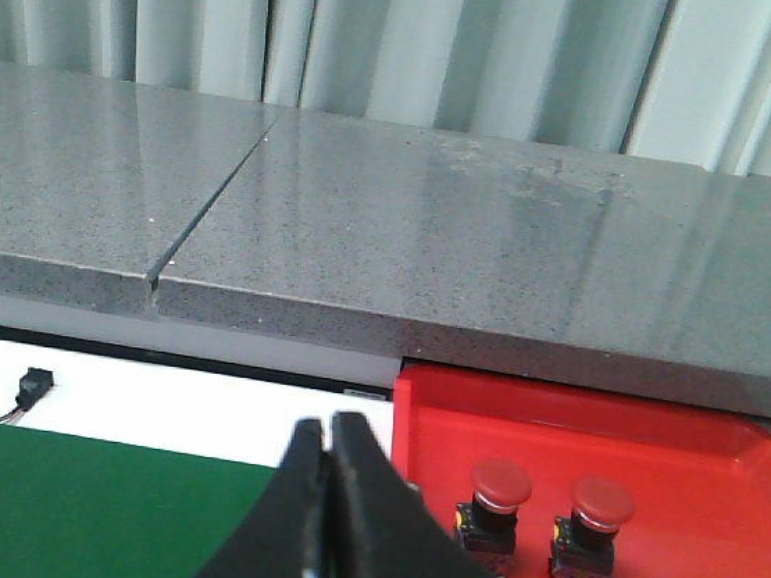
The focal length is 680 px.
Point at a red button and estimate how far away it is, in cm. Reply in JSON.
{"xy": [500, 481], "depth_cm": 44.3}
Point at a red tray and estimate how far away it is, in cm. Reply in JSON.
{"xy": [695, 550], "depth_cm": 50.8}
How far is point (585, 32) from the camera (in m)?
1.10
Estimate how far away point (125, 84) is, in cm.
115.5
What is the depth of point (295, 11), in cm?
107.5
